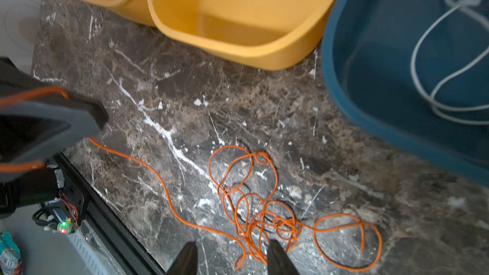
which way should the gripper go, right or left, to give the blue bin @ (379, 21) more room? left
For a robot that picked up the yellow tray @ (261, 28), which way would it carry it to reach the blue bin @ (379, 21), left or right in the frame? right
Would the fingertips end up beyond the yellow tray @ (261, 28) if the gripper moved forward exactly 0.06 meters? no
Is advancing the gripper 0.2 meters enough to take its fingertips past the blue bin @ (379, 21)? yes
